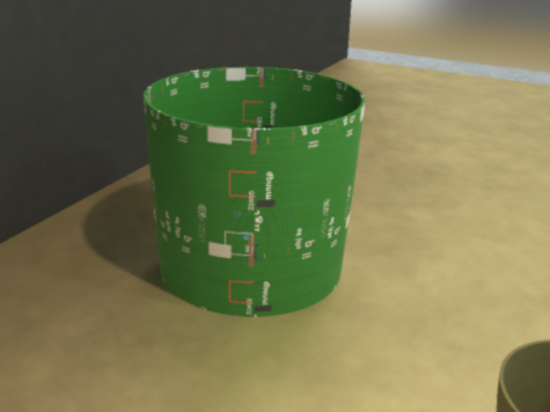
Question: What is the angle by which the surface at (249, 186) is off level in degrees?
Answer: 87 deg

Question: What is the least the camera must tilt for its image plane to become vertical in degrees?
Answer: 26 deg

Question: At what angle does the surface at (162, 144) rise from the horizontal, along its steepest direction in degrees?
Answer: 88 deg

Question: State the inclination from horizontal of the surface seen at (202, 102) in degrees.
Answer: 88 deg

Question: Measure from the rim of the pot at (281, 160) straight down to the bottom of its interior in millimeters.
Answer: 168mm

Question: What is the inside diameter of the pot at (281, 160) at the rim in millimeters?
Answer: 187mm

